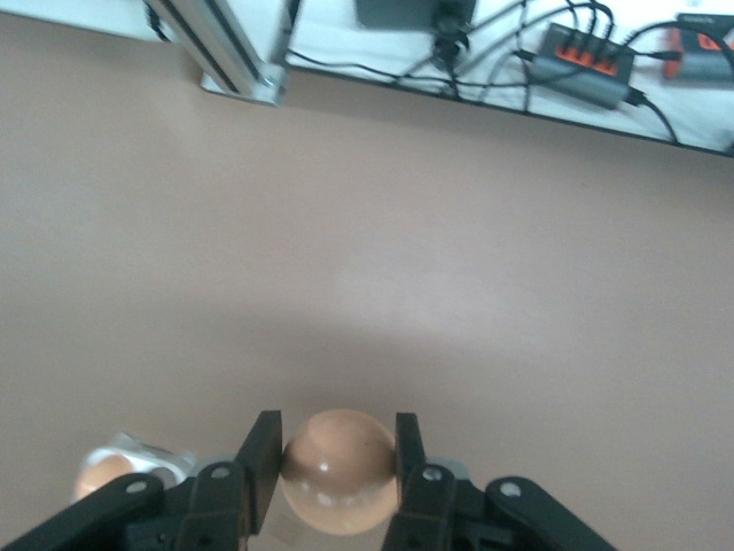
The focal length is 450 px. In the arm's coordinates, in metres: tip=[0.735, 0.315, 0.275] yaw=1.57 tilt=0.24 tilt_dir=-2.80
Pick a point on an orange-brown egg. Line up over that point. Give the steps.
Orange-brown egg: pixel (340, 472)
Going straight down, the gripper lands at: (340, 438)
Error right in the image ≈ 0.002 m
Error up in the image ≈ -0.007 m
Image right, in the arm's axes = (cos(yaw), sin(yaw)) = (cos(1.57), sin(1.57)) = (0.001, 1.000)
Image up, in the arm's axes = (-sin(yaw), cos(yaw)) = (-1.000, 0.001)
Move = error right × image right + error up × image up = 0.002 × (0.001, 1.000) + (-0.007) × (-1.000, 0.001) = (0.007, 0.002) m
New position = tip + move = (0.735, 0.315) + (0.007, 0.002) = (0.742, 0.317) m
Length of the move = √(0.007² + 0.002²) = 0.007 m
Lined up before moving (within 0.02 m)? 0.007 < 0.02, so yes
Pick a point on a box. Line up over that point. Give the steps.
Box: pixel (114, 465)
Going straight down, the gripper lands at: (340, 438)
Error right in the image ≈ -0.245 m
Error up in the image ≈ -0.084 m
Image right, in the arm's axes = (cos(yaw), sin(yaw)) = (cos(1.57), sin(1.57)) = (0.001, 1.000)
Image up, in the arm's axes = (-sin(yaw), cos(yaw)) = (-1.000, 0.001)
Move = error right × image right + error up × image up = -0.245 × (0.001, 1.000) + (-0.084) × (-1.000, 0.001) = (0.084, -0.245) m
New position = tip + move = (0.735, 0.315) + (0.084, -0.245) = (0.819, 0.070) m
Length of the move = √(0.084² + (-0.245)²) = 0.259 m
Lined up before moving (within 0.02 m)? 0.259 ≥ 0.02, so no
